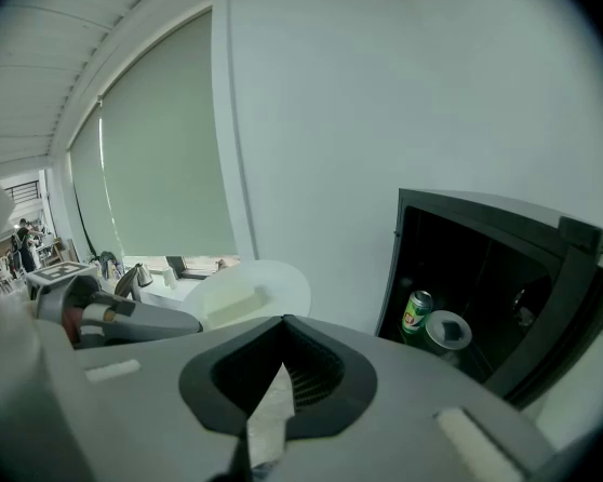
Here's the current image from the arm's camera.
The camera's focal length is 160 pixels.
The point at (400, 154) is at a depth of 22in.
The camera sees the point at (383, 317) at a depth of 18in.
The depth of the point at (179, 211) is 38in.
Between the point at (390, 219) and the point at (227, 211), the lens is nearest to the point at (390, 219).
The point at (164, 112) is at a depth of 28in.
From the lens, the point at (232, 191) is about 28in away.
